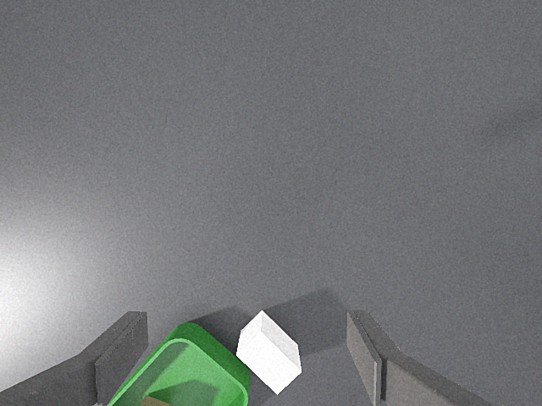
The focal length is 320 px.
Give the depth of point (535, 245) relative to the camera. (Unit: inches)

It's 10.7 in away.

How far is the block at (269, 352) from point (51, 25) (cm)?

31.0 cm or so.

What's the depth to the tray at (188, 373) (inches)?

11.0 in.

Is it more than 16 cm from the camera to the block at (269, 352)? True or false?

true

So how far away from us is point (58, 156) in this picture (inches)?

It's roughly 10.5 in from the lens.

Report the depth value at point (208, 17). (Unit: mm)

Looks like 257 mm.

